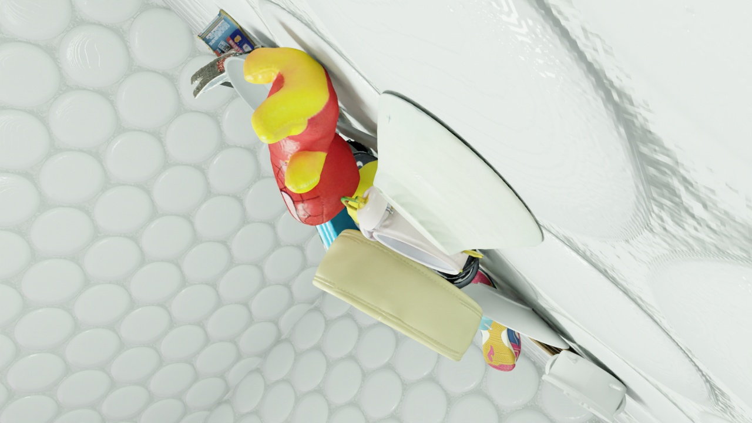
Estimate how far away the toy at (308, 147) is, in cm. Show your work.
Edges: (275, 47), (327, 222)
True size parallel to the image plane ≈ 19.9 cm
Size in the image = √((327 - 275)² + (222 - 47)²) = 183 px
Focal length ≈ 540 px
Distance from the camera = focal length · true size / size in the image = 540 · 19.9 / 183 = 58.7 cm
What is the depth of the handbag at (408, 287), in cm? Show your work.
Edges: (326, 251), (476, 333)
True size parallel to the image plane ≈ 22.7 cm
Size in the image = √((476 - 326)² + (333 - 251)²) = 171 px
Distance from the camera = focal length · true size / size in the image = 540 · 22.7 / 171 = 71.7 cm
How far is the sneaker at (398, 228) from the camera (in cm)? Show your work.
Edges: (355, 157), (491, 282)
True size parallel to the image plane ≈ 24.7 cm
Size in the image = √((491 - 355)² + (282 - 157)²) = 185 px
Distance from the camera = focal length · true size / size in the image = 540 · 24.7 / 185 = 72.1 cm
